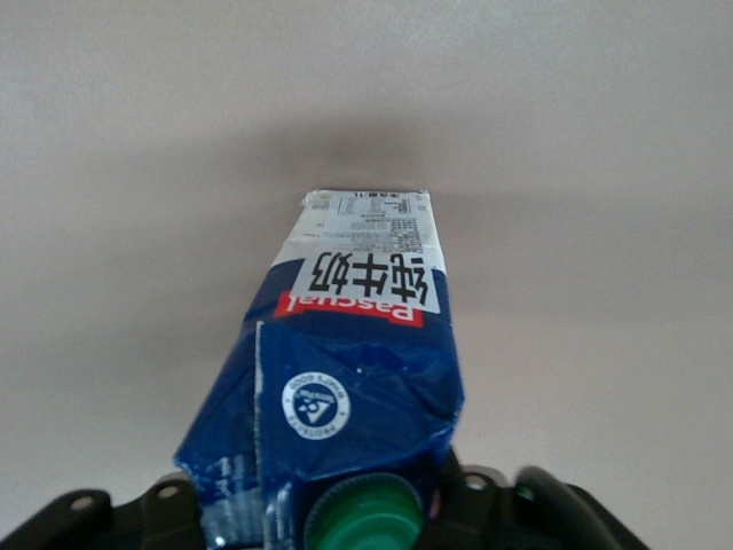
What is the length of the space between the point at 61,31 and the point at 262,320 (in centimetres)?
23.5

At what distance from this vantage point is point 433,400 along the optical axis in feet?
0.379

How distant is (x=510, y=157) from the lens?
0.262 metres

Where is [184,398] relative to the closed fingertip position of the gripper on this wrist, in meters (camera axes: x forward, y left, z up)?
(0.192, 0.138, -0.038)

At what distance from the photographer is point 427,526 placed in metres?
0.088

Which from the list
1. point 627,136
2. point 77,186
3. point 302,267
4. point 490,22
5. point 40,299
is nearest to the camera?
point 302,267

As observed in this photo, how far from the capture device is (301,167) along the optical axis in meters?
0.272

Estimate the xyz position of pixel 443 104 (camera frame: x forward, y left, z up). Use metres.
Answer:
(0.252, -0.043, 0.098)

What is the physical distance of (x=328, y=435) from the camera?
0.107 m

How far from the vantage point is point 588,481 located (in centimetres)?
37.1

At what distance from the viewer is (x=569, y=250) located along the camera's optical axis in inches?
11.21

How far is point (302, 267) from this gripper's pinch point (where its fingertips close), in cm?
6.5

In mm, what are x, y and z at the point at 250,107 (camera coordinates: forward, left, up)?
(258, 69, 99)

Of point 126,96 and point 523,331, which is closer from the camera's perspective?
point 126,96

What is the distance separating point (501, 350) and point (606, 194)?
0.412 feet

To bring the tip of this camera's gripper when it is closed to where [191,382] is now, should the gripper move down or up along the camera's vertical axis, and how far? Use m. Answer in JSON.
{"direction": "down", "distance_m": 0.023}

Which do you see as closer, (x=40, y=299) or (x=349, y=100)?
(x=349, y=100)

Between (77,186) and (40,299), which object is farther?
(40,299)

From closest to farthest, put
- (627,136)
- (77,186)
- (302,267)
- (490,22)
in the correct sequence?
(302,267) → (490,22) → (627,136) → (77,186)

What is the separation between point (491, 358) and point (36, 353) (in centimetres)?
35.2

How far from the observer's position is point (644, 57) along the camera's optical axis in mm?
236

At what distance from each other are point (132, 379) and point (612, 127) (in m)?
0.382

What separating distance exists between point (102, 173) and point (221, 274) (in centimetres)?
9.7

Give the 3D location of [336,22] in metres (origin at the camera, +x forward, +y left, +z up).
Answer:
(0.237, 0.018, 0.137)

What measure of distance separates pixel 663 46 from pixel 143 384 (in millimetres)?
414

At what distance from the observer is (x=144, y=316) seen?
0.325 metres

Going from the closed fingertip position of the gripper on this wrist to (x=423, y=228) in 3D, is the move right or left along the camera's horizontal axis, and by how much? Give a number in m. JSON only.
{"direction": "right", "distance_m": 0.038}
